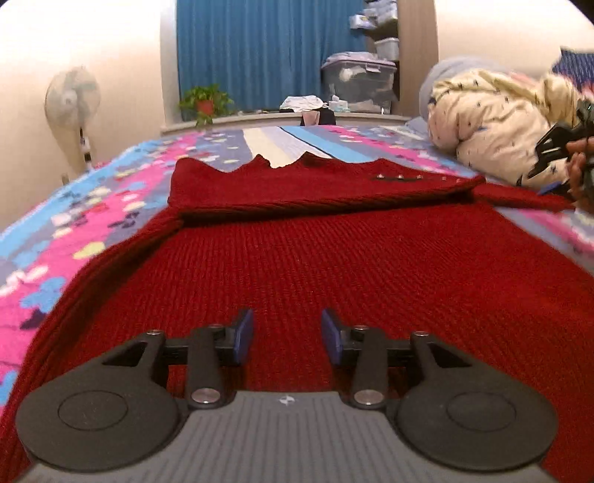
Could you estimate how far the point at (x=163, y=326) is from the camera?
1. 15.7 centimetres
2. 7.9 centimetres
1
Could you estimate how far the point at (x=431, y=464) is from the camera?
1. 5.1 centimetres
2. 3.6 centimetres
2
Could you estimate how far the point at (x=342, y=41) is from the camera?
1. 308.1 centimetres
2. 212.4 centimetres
2
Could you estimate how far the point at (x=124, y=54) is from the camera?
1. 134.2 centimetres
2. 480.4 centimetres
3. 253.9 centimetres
1
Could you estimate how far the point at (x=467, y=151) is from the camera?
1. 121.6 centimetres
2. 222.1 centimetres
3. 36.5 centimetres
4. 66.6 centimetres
4
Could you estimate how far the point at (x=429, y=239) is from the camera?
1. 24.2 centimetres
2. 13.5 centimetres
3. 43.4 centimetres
1
